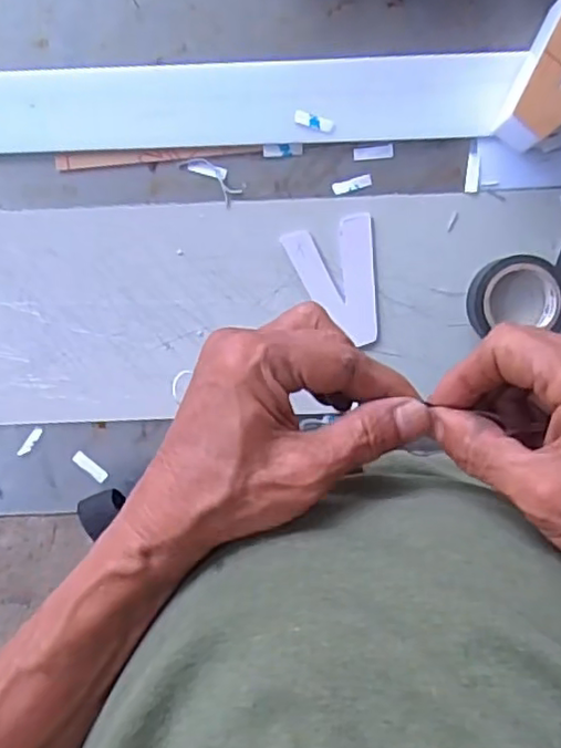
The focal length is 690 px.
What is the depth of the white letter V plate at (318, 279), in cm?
44.6
